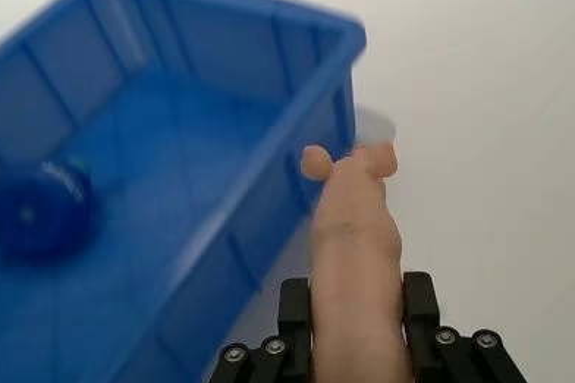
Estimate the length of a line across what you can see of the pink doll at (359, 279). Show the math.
True span: about 2.6 cm
Edge pixels: (310, 282), (401, 278)
Apparent span = sqrt((401 - 310)^2 + (282 - 278)^2) = 91 px
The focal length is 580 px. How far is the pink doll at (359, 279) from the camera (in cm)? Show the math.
Depth = focal length * true span / apparent span = 580 * 2.6 / 91 = 16.6 cm
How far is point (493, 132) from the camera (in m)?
0.321
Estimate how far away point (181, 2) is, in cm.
31.9
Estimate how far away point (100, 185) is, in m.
0.321
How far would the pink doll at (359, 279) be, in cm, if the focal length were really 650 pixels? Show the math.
Depth = focal length * true span / apparent span = 650 * 2.6 / 91 = 18.6 cm
